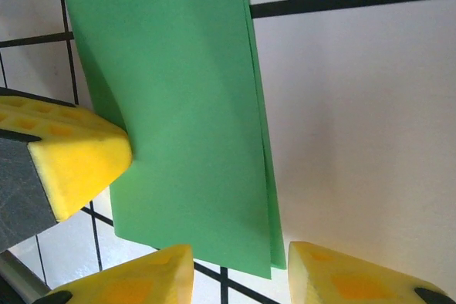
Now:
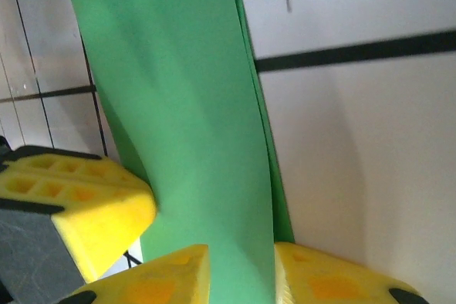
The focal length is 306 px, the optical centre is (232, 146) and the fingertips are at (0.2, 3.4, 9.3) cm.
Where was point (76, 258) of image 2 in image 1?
[50, 192]
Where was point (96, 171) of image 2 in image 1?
[69, 115]
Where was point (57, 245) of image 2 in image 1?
[30, 177]
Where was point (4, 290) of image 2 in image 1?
out of view
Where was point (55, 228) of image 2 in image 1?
[30, 158]
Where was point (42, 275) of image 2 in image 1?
[9, 210]
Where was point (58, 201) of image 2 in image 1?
[34, 133]
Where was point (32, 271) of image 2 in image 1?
out of view
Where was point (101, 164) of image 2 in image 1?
[74, 110]
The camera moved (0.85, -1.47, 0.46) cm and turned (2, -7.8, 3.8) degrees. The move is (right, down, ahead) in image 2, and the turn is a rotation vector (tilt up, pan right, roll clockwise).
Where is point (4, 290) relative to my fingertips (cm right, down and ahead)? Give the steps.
In image 1: out of view, so can't triangulate
Depth by eye ~ 13.2 cm
Right of the camera ~ -10.0 cm
Down from the camera ~ 6.3 cm
From the fingertips = (right, down, depth) - fingertips = (-10.0, 6.3, 13.2) - (0.2, 3.4, 9.3) = (-10.2, 2.9, 3.9) cm
Between the fingers? no
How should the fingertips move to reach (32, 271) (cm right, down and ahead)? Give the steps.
In image 1: out of view, so can't triangulate
Depth by eye ~ 11.7 cm
Right of the camera ~ -7.8 cm
Down from the camera ~ 4.8 cm
From the fingertips = (right, down, depth) - fingertips = (-7.8, 4.8, 11.7) - (0.2, 3.4, 9.3) = (-8.0, 1.4, 2.4) cm
Between the fingers? no
